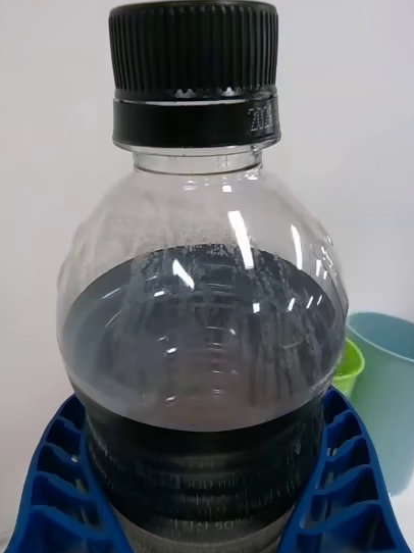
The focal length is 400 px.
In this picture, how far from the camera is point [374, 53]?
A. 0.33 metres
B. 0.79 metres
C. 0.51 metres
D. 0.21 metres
C.
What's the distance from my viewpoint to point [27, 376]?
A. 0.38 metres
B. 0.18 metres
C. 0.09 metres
A.
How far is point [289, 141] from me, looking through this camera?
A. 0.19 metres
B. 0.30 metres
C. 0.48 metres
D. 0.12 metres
C.
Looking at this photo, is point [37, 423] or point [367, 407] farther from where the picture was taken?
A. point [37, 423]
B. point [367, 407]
B.
